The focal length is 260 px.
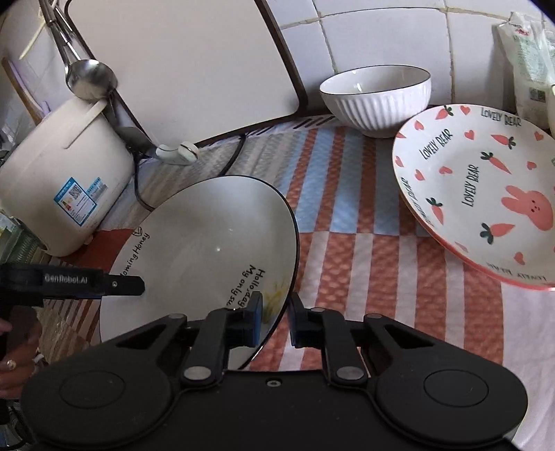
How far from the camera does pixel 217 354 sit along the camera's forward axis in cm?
6.5

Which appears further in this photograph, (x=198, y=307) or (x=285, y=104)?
(x=285, y=104)

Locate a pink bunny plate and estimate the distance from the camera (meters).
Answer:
(479, 180), 0.178 meters

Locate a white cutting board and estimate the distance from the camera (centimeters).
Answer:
(180, 62), 27.7 centimeters

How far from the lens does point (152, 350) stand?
6.2 cm

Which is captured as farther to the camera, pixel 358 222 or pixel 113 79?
pixel 113 79

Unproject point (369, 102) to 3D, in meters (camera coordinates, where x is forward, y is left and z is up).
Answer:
(0.201, -0.088, 0.127)

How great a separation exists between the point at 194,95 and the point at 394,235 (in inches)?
12.81

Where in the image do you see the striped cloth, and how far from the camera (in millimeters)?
(375, 278), 168 millimeters

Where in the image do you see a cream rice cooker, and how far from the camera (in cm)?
(66, 167), 28.5 cm

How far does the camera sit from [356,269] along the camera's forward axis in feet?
0.584

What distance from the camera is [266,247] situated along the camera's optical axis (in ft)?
0.601

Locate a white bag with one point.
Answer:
[524, 59]

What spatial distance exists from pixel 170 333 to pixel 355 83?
1.051ft

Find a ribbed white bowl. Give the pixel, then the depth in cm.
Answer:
(376, 97), 19.4 cm

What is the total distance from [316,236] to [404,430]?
0.593ft

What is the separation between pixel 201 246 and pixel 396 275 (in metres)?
0.160

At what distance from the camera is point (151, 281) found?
20.8 cm

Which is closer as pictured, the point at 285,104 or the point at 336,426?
the point at 336,426

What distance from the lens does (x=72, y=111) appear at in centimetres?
27.2

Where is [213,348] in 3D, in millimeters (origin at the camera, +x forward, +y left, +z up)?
(68, 17, -31)

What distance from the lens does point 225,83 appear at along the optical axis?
29.9cm

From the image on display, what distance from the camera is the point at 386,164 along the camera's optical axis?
231 millimetres
